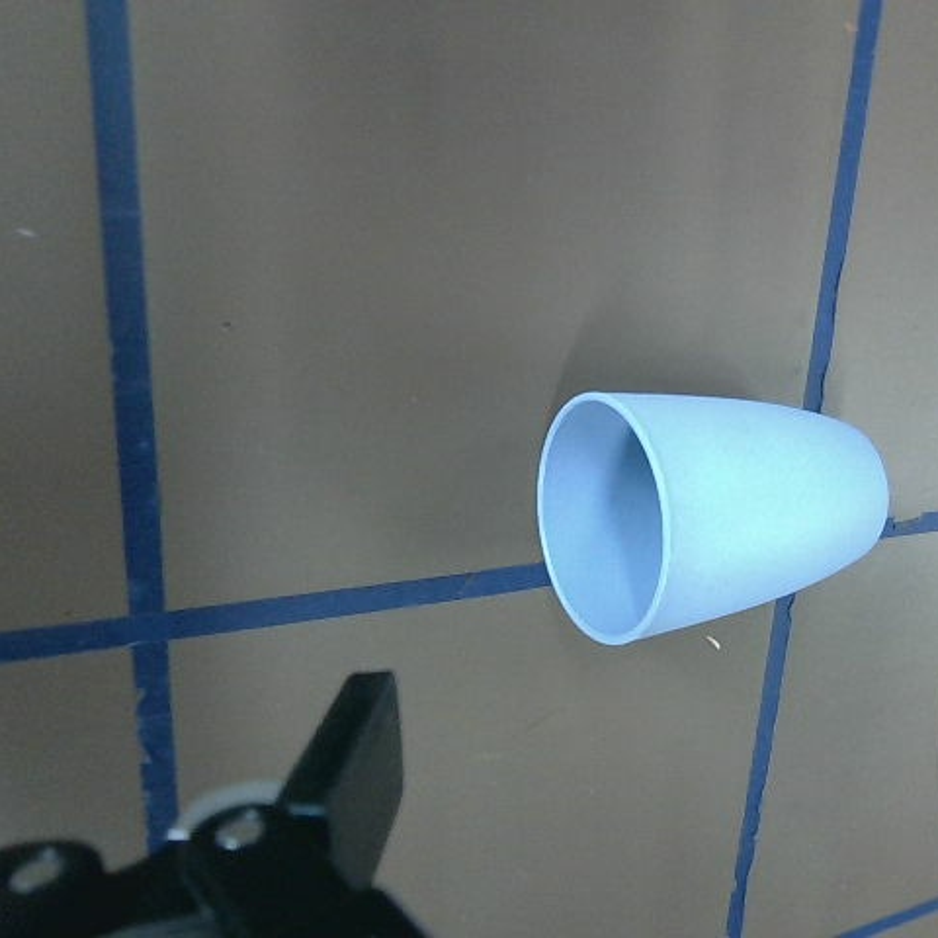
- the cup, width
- 7.1 cm
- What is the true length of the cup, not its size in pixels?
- 12.3 cm
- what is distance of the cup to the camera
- 26.4 cm
